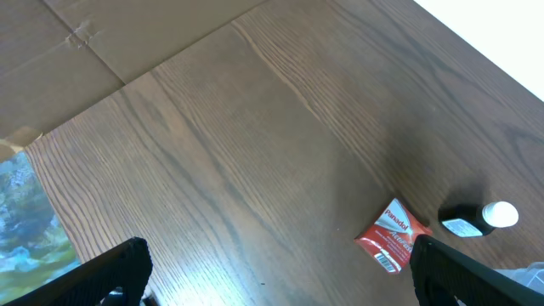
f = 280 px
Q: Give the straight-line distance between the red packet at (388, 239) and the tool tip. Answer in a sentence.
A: The red packet at (388, 239) lies roughly 35.3 cm from the fingertips.
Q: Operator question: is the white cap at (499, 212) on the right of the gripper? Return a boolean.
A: True
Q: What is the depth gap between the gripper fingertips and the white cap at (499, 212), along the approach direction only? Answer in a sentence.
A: The forward distance from the fingertips along the tool axis to the white cap at (499, 212) is 19.8 cm.
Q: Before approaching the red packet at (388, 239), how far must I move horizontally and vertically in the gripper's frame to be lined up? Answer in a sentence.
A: To center the red packet at (388, 239) on the tool axis, the gripper moves 16.4 cm right and 21.2 cm down.
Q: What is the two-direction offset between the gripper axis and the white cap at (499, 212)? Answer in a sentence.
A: The sideways and vertical offset from the gripper's axis to the white cap at (499, 212) is 27.6 cm right and 13.9 cm down.
